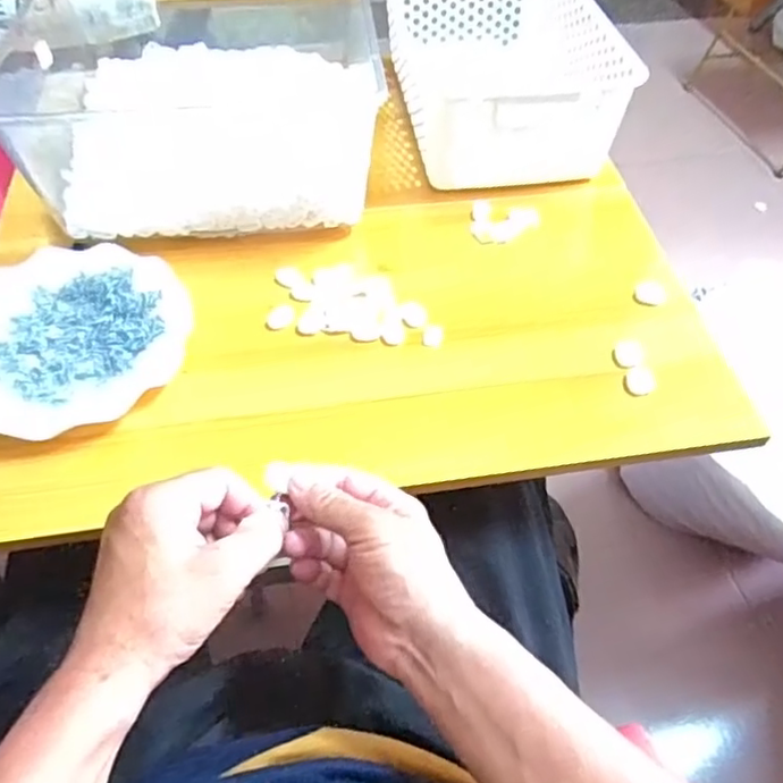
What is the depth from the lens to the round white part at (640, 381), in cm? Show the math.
Opposite edges: (623, 381), (656, 381)
Actual size across the line of sight ≈ 2.5 cm
Size in pixels = 656 − 623 = 33 px
Focal length ≈ 690 px
Depth = focal length × actual size ÷ size in pixels = 690 × 2.5 ÷ 33 = 52.3 cm
